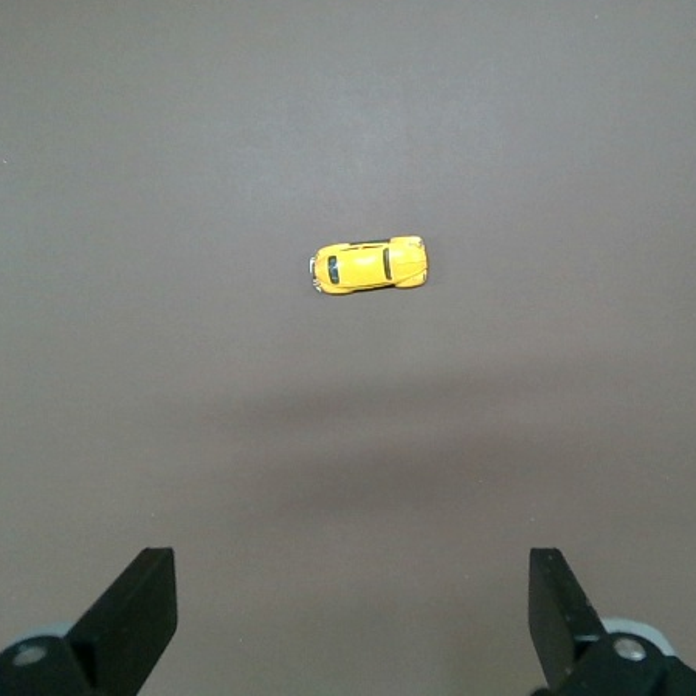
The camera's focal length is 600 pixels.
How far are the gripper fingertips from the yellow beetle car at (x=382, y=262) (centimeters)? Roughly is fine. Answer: About 41 centimeters from the yellow beetle car at (x=382, y=262).
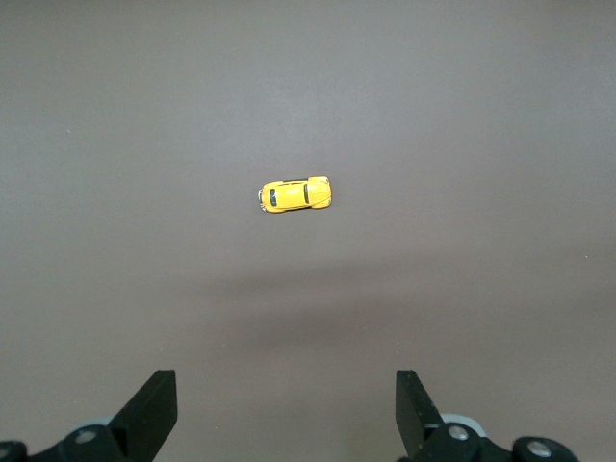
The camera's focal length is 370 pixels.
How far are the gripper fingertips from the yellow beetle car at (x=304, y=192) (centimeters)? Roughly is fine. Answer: About 41 centimeters from the yellow beetle car at (x=304, y=192).
